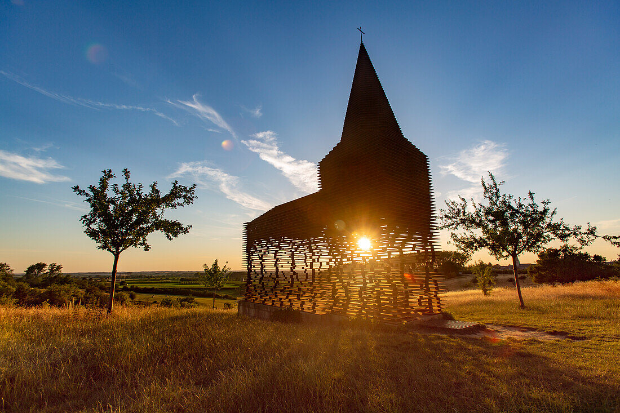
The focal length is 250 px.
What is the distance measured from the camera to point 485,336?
26.7 ft

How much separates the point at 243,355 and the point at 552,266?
49157 mm

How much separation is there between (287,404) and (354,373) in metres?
1.59

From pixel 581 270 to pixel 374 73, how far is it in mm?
46260

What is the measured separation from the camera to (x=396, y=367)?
5148 millimetres

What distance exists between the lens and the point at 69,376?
510 centimetres

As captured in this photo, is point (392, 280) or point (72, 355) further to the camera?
point (392, 280)

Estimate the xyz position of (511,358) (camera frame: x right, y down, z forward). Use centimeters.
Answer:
(455, 344, 570)

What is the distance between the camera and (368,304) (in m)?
9.70

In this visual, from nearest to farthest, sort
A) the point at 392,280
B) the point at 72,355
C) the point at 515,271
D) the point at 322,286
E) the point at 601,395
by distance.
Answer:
the point at 601,395 → the point at 72,355 → the point at 392,280 → the point at 322,286 → the point at 515,271

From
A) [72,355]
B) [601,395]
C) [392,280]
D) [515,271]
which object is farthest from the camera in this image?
[515,271]

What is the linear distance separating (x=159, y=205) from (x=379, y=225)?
464 inches

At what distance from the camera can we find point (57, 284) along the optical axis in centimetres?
2839

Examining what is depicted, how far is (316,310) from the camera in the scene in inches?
437

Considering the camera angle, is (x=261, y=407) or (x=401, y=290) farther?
(x=401, y=290)

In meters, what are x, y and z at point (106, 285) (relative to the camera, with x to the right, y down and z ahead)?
(-35.63, 13.80, 44.09)

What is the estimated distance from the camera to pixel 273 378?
4641 millimetres

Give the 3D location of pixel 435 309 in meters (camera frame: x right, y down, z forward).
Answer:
(5.43, 4.44, 10.91)

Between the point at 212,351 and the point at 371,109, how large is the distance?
11.8m

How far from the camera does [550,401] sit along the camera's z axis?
362 centimetres

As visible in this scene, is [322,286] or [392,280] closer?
[392,280]

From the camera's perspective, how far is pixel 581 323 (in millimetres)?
9625

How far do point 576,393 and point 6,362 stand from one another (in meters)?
10.9
